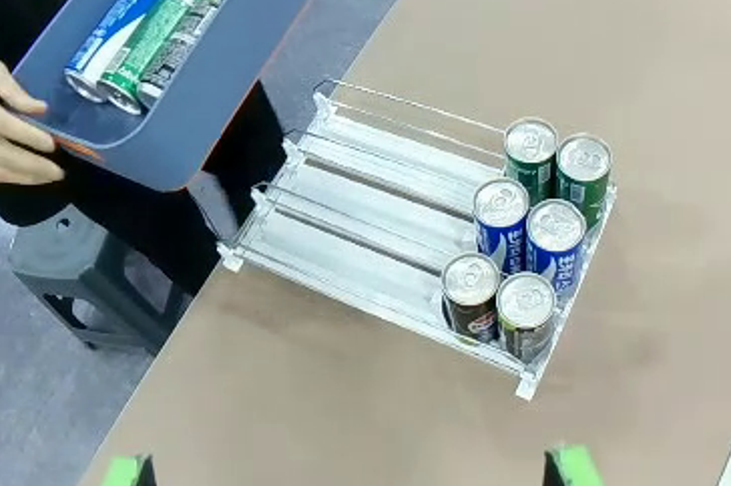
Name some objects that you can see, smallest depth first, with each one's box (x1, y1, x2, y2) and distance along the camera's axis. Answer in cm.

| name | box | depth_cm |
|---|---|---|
| blue soda can | [526, 199, 586, 299] | 61.6 |
| green soda can | [556, 135, 613, 229] | 63.7 |
| blue soda can | [474, 179, 530, 275] | 63.8 |
| green soda can | [504, 118, 558, 205] | 65.8 |
| white metal rack | [221, 82, 617, 400] | 82.6 |
| gray plastic stool | [10, 207, 187, 349] | 147.9 |

